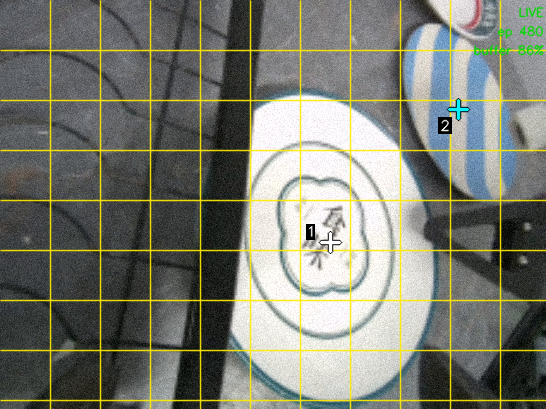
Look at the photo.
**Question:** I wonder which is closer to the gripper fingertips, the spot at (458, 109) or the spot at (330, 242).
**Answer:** The spot at (330, 242)

